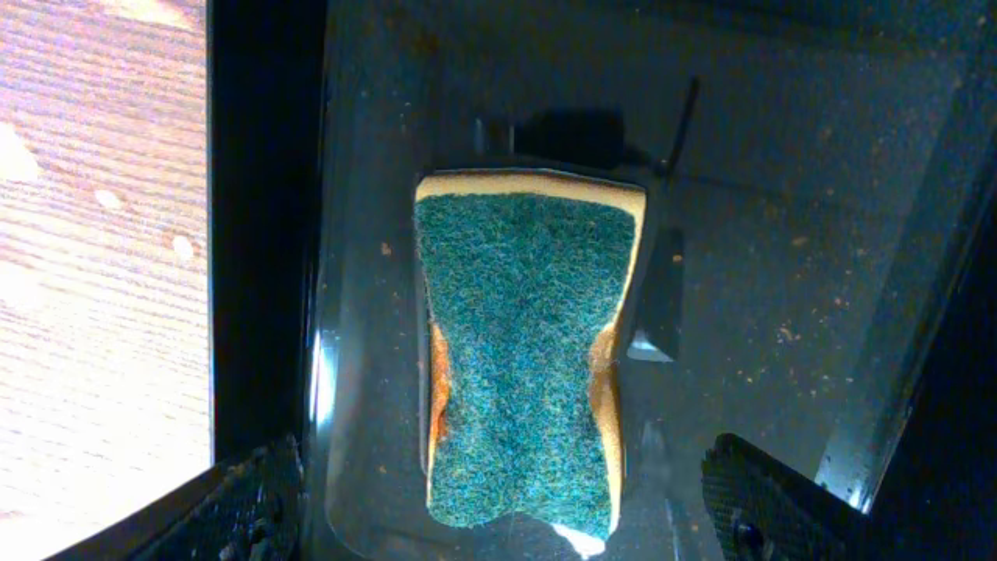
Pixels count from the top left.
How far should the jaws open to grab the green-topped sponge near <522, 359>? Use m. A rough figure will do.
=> Close to 0.04 m.
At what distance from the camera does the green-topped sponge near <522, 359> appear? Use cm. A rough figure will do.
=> Maybe 12 cm.
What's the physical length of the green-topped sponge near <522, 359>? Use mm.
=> 88 mm.
